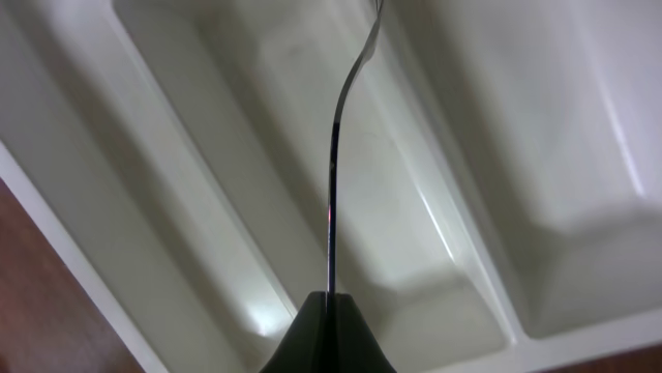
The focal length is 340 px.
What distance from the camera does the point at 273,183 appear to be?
0.694 feet

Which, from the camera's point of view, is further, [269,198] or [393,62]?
[269,198]

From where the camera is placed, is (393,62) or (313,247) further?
(313,247)

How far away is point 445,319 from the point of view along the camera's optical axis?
205 mm

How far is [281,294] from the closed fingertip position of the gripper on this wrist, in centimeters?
9.8

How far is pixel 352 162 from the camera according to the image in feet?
0.668

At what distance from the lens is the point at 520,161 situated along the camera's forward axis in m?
0.188

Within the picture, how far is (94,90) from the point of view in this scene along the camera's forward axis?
0.718 feet

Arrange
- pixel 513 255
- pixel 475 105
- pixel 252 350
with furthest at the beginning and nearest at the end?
pixel 252 350 → pixel 513 255 → pixel 475 105

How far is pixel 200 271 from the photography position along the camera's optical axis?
24.5cm

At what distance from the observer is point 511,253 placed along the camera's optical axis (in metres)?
0.203

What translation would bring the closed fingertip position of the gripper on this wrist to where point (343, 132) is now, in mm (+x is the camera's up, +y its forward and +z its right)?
(66, 105, 10)

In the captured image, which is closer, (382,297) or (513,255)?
(513,255)

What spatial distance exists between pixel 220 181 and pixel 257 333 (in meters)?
0.138

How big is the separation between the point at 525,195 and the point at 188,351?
0.239 m

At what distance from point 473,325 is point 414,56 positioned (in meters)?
0.155

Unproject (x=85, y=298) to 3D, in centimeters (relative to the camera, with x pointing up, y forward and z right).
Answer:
(-9.5, 27.9, -20.4)

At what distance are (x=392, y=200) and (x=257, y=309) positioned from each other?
130mm

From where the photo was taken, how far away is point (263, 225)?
19.1cm

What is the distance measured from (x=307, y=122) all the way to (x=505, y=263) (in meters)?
0.147

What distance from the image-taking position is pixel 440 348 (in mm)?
191

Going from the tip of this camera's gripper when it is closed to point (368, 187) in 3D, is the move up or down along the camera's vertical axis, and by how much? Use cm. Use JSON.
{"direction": "up", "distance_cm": 3.4}

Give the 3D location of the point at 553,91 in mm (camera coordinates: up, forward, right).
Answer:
(49, 176, 119)

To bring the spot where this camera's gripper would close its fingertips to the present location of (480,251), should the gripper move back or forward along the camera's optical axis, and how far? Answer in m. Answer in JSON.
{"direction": "forward", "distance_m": 0.068}

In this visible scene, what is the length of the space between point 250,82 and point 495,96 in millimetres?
139

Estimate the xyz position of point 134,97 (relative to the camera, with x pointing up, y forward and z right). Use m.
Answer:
(0.056, 0.216, -0.125)

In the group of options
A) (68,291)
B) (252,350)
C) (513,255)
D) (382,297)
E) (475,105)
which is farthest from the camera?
(68,291)
